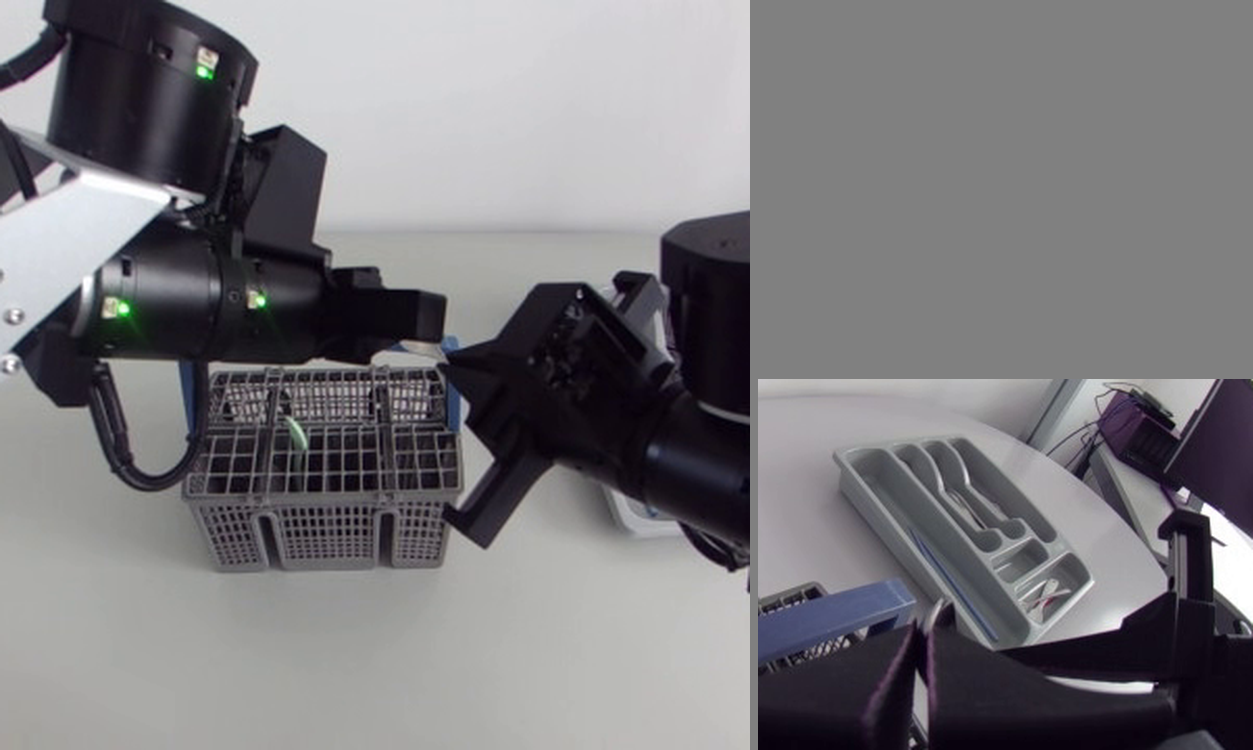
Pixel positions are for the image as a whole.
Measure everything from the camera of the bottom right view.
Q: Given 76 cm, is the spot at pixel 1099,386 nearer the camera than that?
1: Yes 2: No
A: 2
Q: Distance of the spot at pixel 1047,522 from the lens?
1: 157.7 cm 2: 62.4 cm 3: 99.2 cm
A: 2
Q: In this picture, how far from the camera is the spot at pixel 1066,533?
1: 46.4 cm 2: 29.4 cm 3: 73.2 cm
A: 3
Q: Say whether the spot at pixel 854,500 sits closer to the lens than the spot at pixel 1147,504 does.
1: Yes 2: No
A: 1
